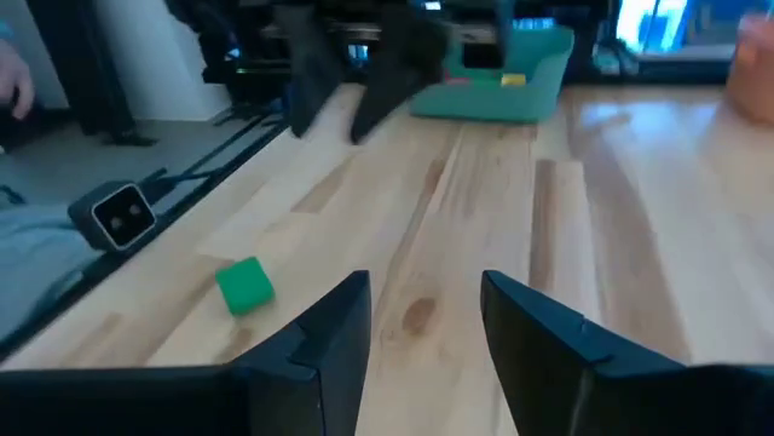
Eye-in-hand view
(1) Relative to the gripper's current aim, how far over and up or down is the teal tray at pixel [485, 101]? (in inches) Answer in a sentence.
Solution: To line the gripper up with the teal tray at pixel [485, 101], it should move 3.7 inches right and 1.0 inches up.
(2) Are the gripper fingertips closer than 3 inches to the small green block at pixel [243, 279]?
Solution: no
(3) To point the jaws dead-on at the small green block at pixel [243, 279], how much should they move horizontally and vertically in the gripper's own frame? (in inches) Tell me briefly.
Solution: Shift 4.4 inches left and 2.9 inches down.
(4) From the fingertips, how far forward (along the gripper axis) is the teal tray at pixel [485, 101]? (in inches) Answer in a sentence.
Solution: The gripper's remaining advance to be level with the teal tray at pixel [485, 101] is 15.1 inches.
